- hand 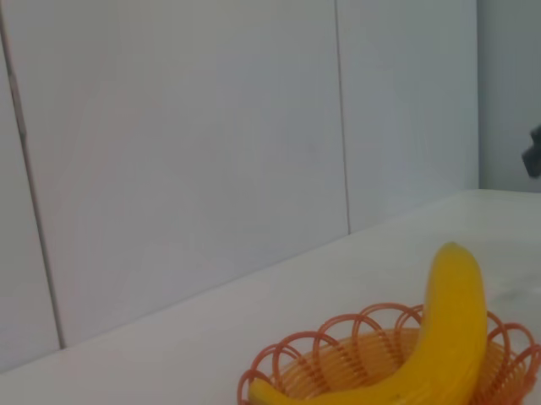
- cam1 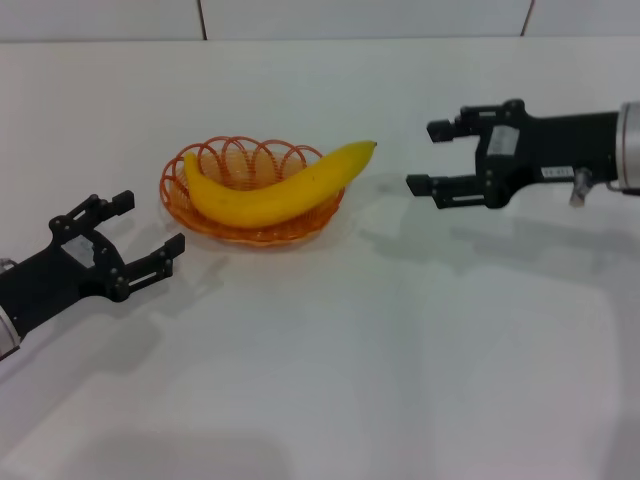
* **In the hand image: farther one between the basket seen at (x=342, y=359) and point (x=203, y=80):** point (x=203, y=80)
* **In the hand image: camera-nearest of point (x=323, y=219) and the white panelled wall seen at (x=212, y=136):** white panelled wall seen at (x=212, y=136)
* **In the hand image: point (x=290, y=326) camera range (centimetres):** 44.1
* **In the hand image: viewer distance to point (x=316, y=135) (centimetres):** 62.5
